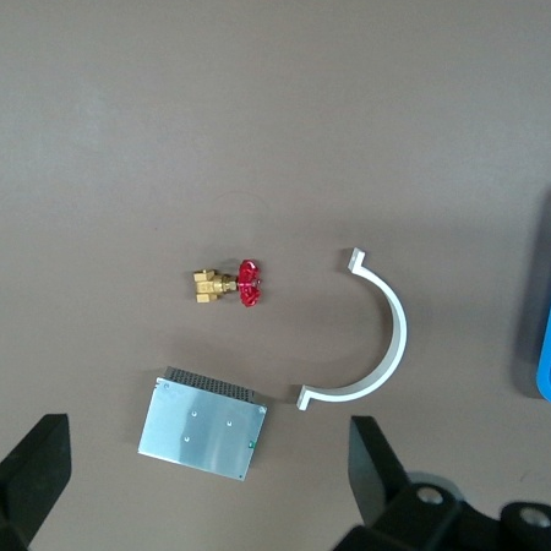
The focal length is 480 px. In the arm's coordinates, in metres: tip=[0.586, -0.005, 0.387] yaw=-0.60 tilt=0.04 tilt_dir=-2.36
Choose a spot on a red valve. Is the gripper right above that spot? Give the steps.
Red valve: pixel (250, 281)
Spot straight below the gripper: (233, 273)
Gap right in the picture ≈ 0.019 m
Gap up in the picture ≈ -0.003 m
Picture right, in the arm's axes = (cos(yaw), sin(yaw)) = (cos(-0.60), sin(-0.60)) = (0.825, -0.565)
Picture up, in the arm's axes = (-sin(yaw), cos(yaw)) = (0.565, 0.825)
Move = gap right · picture right + gap up · picture up = 0.019 · (0.825, -0.565) + (-0.003) · (0.565, 0.825) = (0.014, -0.013) m
Target = tip + move = (0.586, -0.005) + (0.014, -0.013) = (0.600, -0.018) m
Distance to move = √(0.014² + (-0.013)²) = 0.019 m
Lined up (within 0.02 m)? 0.019 < 0.02, so yes
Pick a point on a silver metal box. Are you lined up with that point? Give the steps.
Silver metal box: pixel (203, 423)
Spot straight below the gripper: (233, 273)
Gap right in the picture ≈ -0.037 m
Gap up in the picture ≈ -0.168 m
Picture right, in the arm's axes = (cos(yaw), sin(yaw)) = (cos(-0.60), sin(-0.60)) = (0.825, -0.565)
Picture up, in the arm's axes = (-sin(yaw), cos(yaw)) = (0.565, 0.825)
Move = gap right · picture right + gap up · picture up = -0.037 · (0.825, -0.565) + (-0.168) · (0.565, 0.825) = (-0.125, -0.118) m
Target = tip + move = (0.586, -0.005) + (-0.125, -0.118) = (0.461, -0.123) m
Distance to move = √((-0.125)² + (-0.118)²) = 0.172 m
Lined up (within 0.02 m)? 0.172 ≥ 0.02, so no
